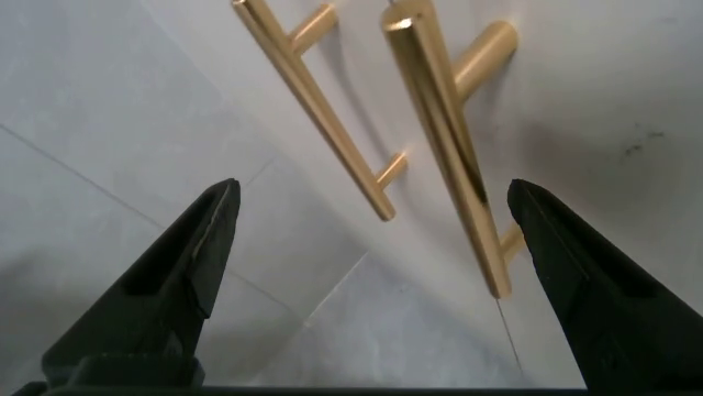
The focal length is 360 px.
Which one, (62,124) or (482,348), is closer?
(62,124)

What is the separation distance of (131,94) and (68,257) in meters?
0.244

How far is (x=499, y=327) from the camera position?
40.1cm

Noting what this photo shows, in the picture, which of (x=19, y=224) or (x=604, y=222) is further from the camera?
(x=19, y=224)

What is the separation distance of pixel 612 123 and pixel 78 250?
60.6 centimetres

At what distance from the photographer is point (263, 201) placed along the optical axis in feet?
2.107

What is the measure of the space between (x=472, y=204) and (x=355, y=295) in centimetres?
74.8

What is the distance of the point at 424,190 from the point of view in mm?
244

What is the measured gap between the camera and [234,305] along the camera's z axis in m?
0.706

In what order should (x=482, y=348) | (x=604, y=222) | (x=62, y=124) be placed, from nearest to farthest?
1. (x=604, y=222)
2. (x=62, y=124)
3. (x=482, y=348)

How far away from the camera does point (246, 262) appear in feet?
2.223

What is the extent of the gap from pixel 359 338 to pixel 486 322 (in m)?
0.399

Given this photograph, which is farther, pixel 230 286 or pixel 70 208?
pixel 230 286

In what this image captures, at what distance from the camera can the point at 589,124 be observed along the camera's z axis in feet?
0.343

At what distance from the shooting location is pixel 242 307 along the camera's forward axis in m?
0.719

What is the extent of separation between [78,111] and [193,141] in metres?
0.139

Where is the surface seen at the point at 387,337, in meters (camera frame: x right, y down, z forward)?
(0.079, 0.294, 0.749)

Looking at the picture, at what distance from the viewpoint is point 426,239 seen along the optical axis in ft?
1.124

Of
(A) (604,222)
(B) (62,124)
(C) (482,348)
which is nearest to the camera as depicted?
(A) (604,222)

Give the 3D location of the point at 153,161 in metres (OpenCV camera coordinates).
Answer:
(-0.276, -0.049, 0.505)

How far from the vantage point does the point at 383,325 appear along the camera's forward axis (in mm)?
766

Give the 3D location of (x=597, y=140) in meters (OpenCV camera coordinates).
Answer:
(0.074, -0.017, 0.107)

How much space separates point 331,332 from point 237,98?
1.824ft
